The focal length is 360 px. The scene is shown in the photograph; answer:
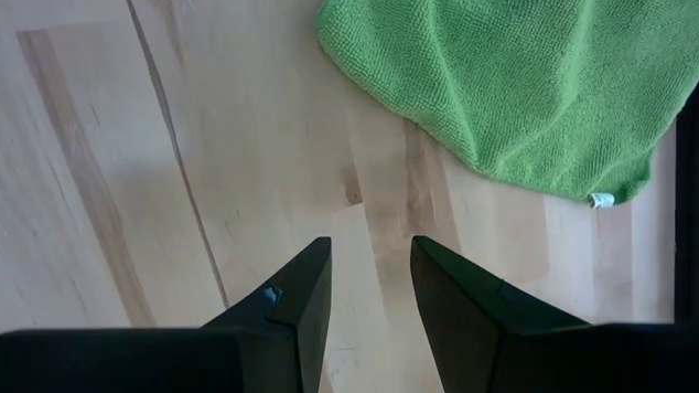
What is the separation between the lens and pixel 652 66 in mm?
242

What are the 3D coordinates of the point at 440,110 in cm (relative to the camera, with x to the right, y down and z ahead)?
(4.8, -4.5, 19.1)

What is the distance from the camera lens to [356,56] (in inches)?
7.10

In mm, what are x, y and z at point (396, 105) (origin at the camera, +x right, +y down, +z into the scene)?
(25, -49, 192)

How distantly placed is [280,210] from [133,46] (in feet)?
0.330

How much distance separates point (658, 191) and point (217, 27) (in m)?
0.347

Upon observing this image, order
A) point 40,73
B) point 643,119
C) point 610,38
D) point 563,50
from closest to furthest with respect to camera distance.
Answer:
point 40,73
point 563,50
point 610,38
point 643,119

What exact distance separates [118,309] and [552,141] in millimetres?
275

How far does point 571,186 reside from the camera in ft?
0.831

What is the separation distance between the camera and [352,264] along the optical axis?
0.210 m

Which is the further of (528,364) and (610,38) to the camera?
(610,38)

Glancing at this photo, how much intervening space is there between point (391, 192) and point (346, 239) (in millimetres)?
38

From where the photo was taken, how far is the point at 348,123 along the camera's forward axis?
19.7 cm

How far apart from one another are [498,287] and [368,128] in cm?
14.1

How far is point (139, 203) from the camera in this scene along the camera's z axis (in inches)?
6.63

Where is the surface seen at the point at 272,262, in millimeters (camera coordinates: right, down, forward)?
(-41, 35, 194)

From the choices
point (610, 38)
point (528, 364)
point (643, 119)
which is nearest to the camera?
point (528, 364)

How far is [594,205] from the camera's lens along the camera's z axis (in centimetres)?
25.7

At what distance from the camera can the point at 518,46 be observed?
0.651 feet

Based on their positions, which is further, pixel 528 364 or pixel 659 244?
pixel 659 244

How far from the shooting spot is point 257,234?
0.620ft

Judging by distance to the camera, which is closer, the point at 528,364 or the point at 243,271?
the point at 528,364

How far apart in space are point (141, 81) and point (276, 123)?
2.48 inches
